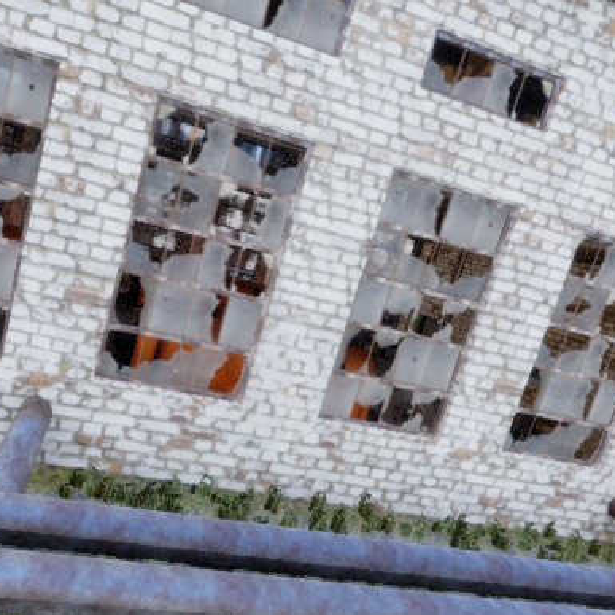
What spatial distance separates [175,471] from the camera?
31.9 ft

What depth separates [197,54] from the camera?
8.29 metres

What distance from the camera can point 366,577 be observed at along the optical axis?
7368 millimetres

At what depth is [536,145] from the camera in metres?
10.8

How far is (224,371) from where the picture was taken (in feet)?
41.5

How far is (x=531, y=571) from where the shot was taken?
27.8 feet

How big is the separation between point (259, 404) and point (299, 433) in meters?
1.08

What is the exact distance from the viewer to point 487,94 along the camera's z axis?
17314 mm

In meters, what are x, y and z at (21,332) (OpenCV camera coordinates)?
(-5.01, 0.45, 8.24)

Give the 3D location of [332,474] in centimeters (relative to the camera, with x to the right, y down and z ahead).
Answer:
(46, 351, 1091)

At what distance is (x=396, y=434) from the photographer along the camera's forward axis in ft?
36.8

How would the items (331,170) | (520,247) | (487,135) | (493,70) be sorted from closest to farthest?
(331,170)
(487,135)
(520,247)
(493,70)

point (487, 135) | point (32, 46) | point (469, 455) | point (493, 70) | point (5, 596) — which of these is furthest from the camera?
point (493, 70)

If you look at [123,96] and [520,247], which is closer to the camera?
[123,96]

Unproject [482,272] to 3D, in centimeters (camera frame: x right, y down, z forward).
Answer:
(839, -173, 2683)

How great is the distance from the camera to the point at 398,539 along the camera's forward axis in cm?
1055

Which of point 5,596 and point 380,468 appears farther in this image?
point 380,468

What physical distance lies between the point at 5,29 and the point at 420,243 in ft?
86.7

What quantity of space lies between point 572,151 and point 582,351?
11949mm

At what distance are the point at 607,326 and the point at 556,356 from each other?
2.28 meters

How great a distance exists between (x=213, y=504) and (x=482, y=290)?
22.9 ft

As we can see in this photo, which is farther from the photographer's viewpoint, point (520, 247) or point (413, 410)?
point (413, 410)

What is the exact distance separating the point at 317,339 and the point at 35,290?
5.29 m
